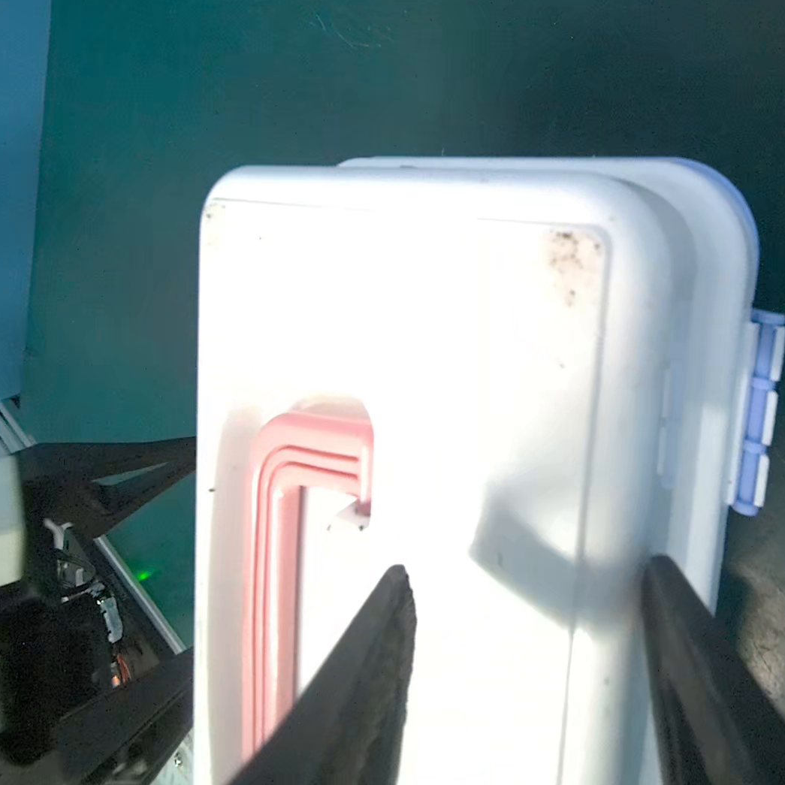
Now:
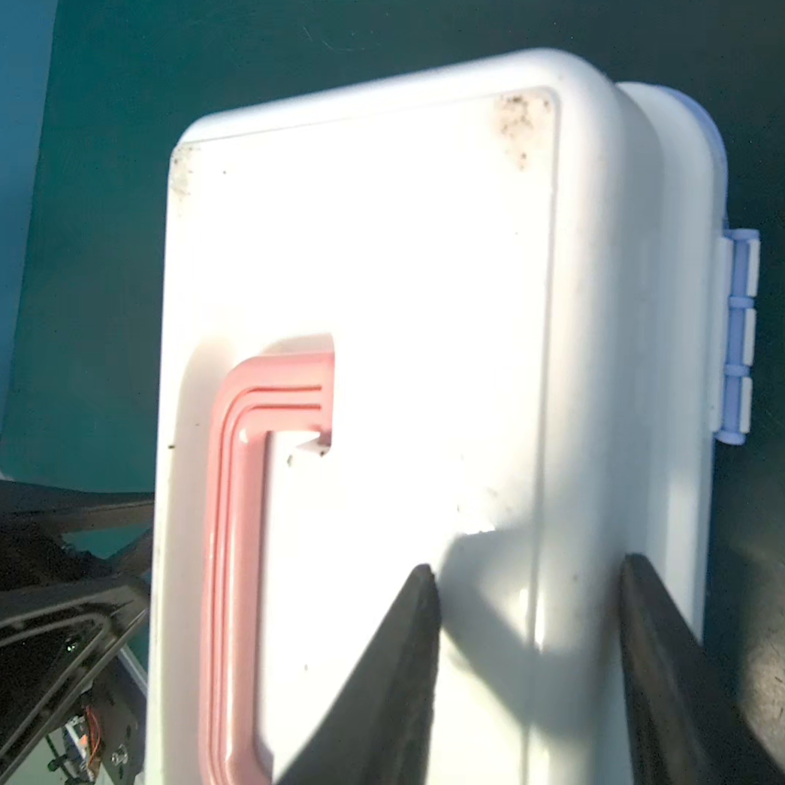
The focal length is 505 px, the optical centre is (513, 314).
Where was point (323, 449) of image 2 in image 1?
[362, 521]
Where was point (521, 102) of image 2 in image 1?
[571, 239]
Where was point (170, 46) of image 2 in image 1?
[177, 20]
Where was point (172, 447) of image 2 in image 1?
[212, 490]
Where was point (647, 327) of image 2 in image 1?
[677, 442]
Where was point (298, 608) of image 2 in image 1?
hidden
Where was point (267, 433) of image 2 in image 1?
[301, 487]
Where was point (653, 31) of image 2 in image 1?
[684, 59]
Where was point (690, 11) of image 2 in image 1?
[724, 42]
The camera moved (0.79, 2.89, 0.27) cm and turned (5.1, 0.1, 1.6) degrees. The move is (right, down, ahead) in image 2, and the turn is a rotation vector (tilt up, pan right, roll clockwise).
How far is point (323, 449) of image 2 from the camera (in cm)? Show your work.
In image 1: (362, 521)
Lens distortion: small, but non-square pixels can throw off triangulation
Estimated depth ~ 11.2 cm
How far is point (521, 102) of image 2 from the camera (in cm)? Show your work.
In image 1: (571, 239)
Lens distortion: small, but non-square pixels can throw off triangulation
Estimated depth ~ 8.5 cm
